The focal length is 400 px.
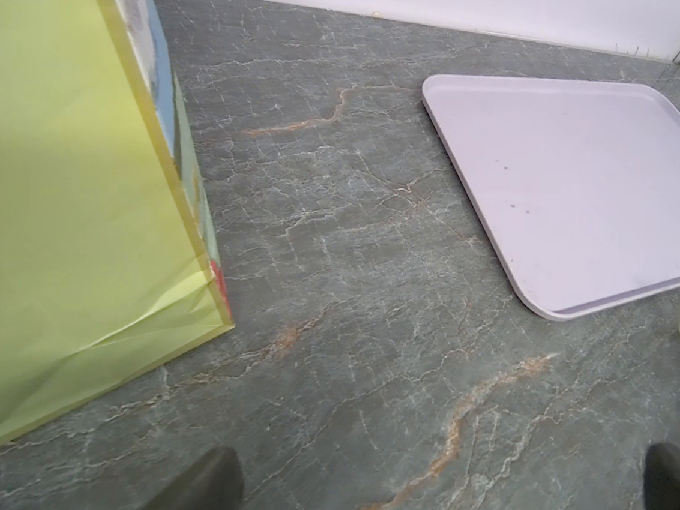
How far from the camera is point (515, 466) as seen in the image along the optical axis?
229 mm

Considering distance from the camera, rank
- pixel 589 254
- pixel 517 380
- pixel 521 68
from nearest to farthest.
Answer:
pixel 517 380 < pixel 589 254 < pixel 521 68

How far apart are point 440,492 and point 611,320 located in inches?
7.41

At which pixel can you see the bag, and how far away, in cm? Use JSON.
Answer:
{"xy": [6, 167], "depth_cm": 13.0}

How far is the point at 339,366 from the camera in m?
0.25

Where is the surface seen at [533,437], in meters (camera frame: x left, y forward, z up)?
(-0.122, 0.238, -0.108)

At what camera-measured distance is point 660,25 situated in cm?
55.5

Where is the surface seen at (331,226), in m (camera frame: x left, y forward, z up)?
(0.003, 0.307, 0.020)

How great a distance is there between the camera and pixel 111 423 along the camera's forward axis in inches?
9.10

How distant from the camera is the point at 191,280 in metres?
0.20

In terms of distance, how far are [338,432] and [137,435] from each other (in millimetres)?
97

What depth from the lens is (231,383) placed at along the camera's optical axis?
24.5cm

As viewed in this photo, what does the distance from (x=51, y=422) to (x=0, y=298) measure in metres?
0.10

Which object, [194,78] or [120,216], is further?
[194,78]

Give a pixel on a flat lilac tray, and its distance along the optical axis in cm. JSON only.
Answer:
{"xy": [598, 179], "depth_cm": 37.2}

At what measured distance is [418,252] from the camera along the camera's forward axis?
0.30m

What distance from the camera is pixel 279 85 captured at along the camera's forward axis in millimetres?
383

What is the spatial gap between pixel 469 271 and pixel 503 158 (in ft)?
0.44

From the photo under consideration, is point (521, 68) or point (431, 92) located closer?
point (431, 92)
